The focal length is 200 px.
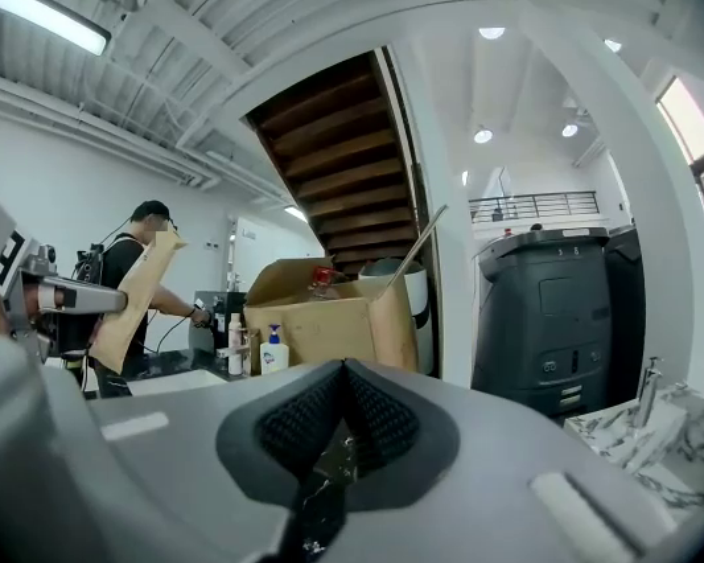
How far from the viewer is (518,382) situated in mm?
586

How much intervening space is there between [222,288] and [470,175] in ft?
21.553

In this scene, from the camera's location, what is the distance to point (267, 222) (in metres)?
3.180

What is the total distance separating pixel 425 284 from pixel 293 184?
1.672 metres

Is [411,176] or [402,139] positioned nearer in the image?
[402,139]

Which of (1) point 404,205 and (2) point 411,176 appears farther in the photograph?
(1) point 404,205

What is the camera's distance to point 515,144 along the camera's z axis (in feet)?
12.227

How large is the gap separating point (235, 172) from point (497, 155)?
6.118 meters

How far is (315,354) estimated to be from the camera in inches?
21.41

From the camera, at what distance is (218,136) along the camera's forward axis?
1574 millimetres

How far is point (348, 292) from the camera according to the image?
3.541 feet

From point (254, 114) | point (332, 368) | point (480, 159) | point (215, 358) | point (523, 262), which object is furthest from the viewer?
point (480, 159)

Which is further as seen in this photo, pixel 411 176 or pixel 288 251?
pixel 288 251

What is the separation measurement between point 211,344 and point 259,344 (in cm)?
75.8

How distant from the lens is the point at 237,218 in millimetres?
2608

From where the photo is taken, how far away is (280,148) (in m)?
1.595

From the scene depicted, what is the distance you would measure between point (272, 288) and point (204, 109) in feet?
6.067

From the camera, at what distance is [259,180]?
2201mm

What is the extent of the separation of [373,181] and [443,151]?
49.77 inches

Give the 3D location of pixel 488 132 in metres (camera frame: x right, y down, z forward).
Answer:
(3.413, -3.588, 3.609)

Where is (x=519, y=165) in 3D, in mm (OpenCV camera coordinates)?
(4825, -3175, 4161)

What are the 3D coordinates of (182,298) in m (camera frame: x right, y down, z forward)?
(-2.052, 0.239, 1.993)

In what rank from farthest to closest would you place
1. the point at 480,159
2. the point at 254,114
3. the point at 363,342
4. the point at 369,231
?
the point at 480,159
the point at 369,231
the point at 254,114
the point at 363,342
